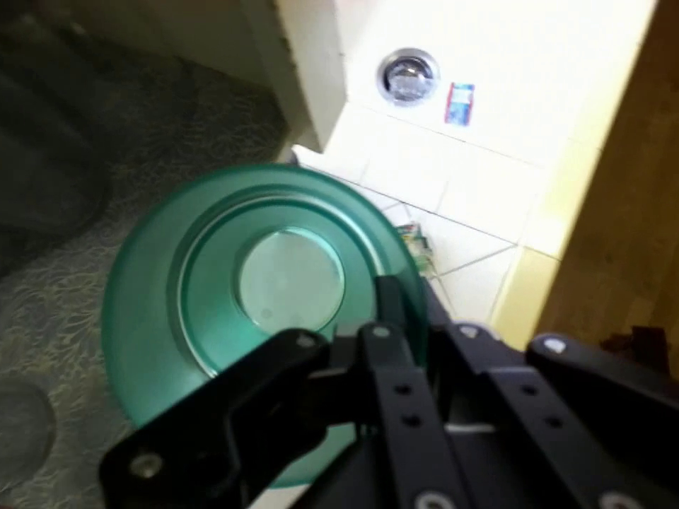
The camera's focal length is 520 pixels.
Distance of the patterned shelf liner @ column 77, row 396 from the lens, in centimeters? 32.5
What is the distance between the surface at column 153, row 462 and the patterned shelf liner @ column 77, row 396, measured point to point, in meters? 0.285
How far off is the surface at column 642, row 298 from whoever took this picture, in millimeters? 1504
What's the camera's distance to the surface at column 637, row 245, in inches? 60.3
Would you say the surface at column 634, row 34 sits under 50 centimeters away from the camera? No.
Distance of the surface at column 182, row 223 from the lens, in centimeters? 17.6
